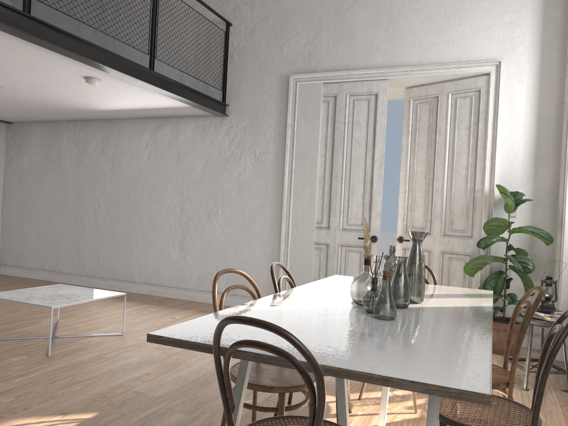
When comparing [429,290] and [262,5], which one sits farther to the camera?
[262,5]

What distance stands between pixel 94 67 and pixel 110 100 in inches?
58.9

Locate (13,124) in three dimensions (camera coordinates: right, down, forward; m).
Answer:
(-4.39, -1.50, 7.97)

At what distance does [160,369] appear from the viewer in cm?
370

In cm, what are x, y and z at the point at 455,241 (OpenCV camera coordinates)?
(188, 27, 540)

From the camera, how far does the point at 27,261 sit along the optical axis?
7795 mm

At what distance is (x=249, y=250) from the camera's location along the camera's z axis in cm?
625

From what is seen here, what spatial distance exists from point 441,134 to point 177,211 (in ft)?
11.6

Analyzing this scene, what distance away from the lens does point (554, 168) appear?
16.2ft

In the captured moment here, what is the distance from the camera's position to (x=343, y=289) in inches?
117

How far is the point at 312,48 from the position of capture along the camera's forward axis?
5.96 metres

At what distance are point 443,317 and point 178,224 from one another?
194 inches

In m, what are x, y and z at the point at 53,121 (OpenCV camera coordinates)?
(-3.55, -1.48, 7.59)

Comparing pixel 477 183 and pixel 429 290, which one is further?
pixel 477 183

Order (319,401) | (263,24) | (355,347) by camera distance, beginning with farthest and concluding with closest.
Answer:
1. (263,24)
2. (355,347)
3. (319,401)

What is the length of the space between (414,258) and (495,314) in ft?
8.09

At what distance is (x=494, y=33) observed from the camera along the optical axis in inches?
203

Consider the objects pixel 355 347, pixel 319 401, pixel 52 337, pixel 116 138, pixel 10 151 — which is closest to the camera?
pixel 319 401

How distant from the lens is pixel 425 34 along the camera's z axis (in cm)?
544

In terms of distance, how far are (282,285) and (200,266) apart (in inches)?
47.5

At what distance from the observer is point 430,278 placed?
560 centimetres

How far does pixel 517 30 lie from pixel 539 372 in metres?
4.17

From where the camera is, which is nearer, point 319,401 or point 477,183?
point 319,401
